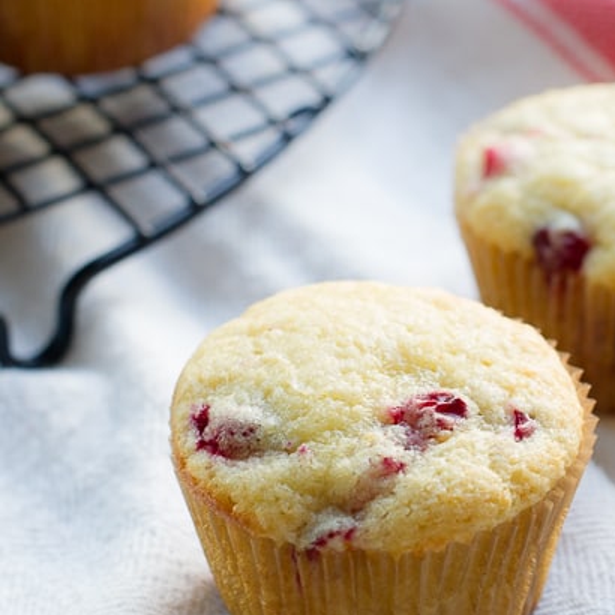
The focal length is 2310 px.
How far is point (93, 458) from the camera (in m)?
0.44
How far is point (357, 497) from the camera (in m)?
0.38
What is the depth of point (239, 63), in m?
0.56
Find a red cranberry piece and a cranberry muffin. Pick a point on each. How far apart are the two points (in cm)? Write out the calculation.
Red cranberry piece: pixel (428, 417), depth: about 39.0 cm
Cranberry muffin: pixel (378, 474), depth: about 38.0 cm
Difference in the image plane: about 1.2 cm
Depth difference = 39.0 - 38.0 = 1.0 cm
Distance = sqrt(difference in the image plane^2 + depth difference^2) = sqrt(1.2^2 + 1.0^2) = 1.6 cm
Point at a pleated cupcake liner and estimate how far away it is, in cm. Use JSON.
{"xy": [389, 588], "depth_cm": 38.6}
